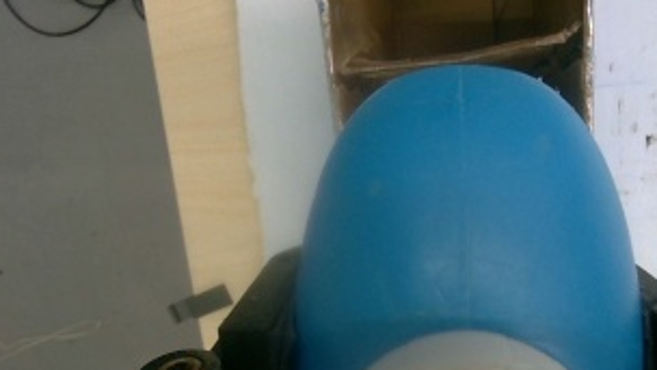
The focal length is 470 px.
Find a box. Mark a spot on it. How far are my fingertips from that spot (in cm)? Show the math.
Where the fingertips would meet: pixel (437, 278), depth ≈ 11.4 cm
Box: pixel (398, 29), depth ≈ 33.3 cm
Forward = object depth − fingertip depth = 33.3 − 11.4 = 21.9 cm
Right of the fingertips ≈ -0.9 cm
Down from the fingertips ≈ -16.2 cm
Distance = √(forward² + right² + down²) = √(21.9² + (-0.9)² + (-16.2)²) = 27.3 cm
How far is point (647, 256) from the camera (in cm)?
35.0
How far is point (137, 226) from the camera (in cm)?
114.8
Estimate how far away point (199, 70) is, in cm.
38.8
